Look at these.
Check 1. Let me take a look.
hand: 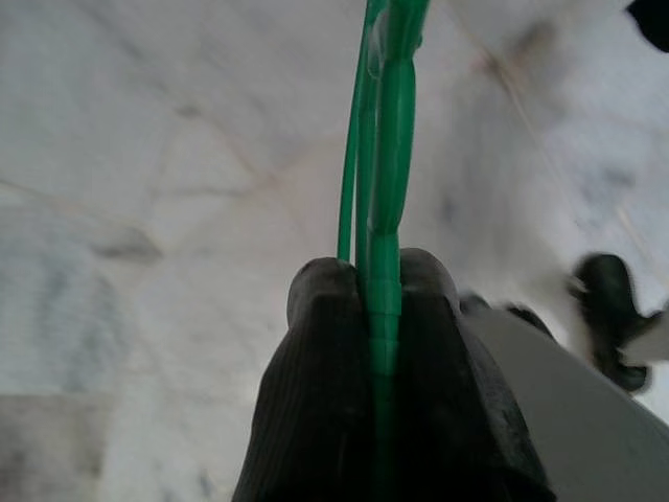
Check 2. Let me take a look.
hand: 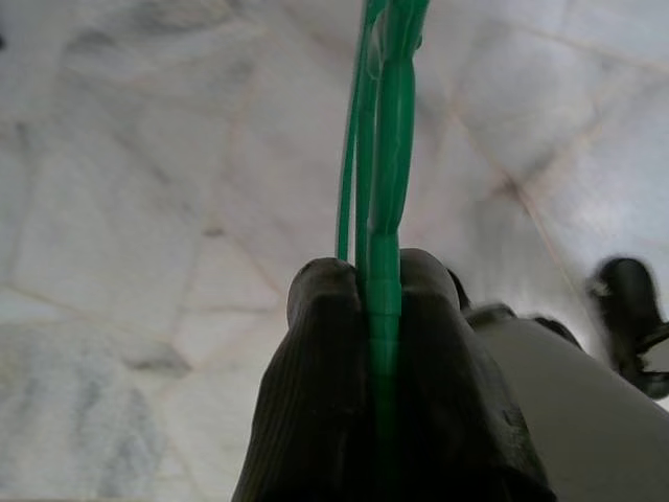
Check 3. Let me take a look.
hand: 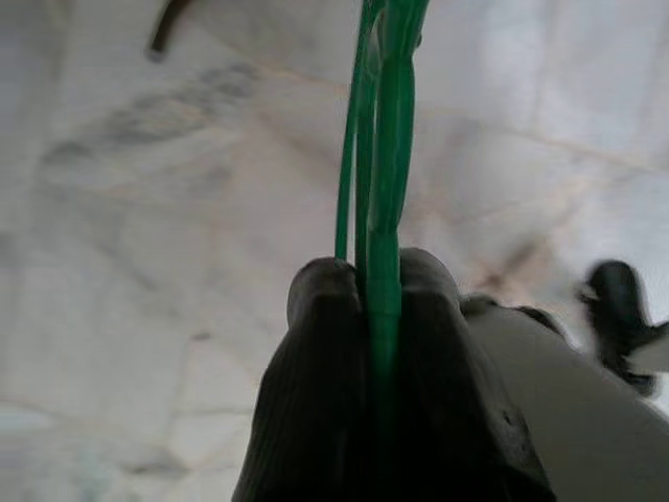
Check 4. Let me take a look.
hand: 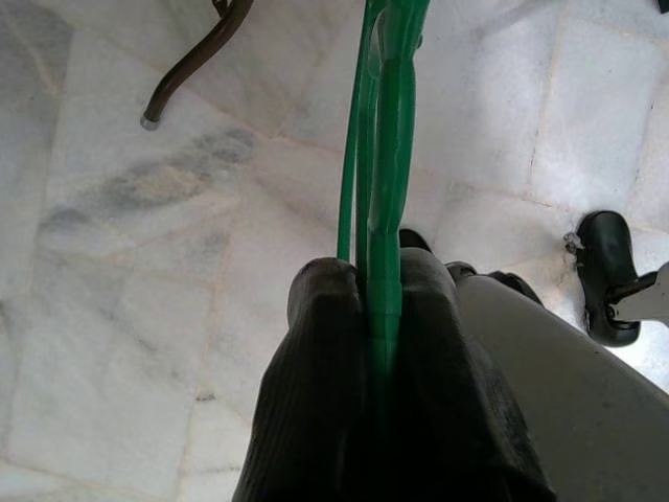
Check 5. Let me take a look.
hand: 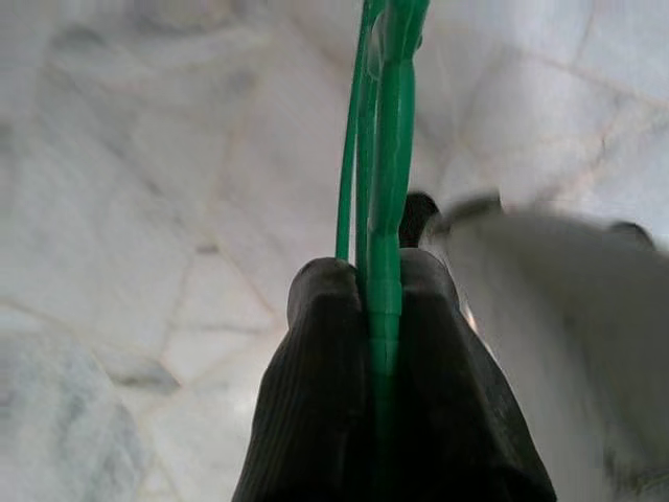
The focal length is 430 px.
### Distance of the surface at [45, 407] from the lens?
About 0.700 m

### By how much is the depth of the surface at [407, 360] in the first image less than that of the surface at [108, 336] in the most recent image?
0.610 m

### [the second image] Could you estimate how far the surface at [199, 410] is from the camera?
About 0.692 m

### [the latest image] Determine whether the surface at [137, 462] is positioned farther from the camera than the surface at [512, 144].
Yes

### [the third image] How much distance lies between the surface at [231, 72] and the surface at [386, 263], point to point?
About 0.640 m

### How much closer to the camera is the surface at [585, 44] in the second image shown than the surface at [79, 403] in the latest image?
0.098 m

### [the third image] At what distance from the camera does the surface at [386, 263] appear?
About 0.071 m

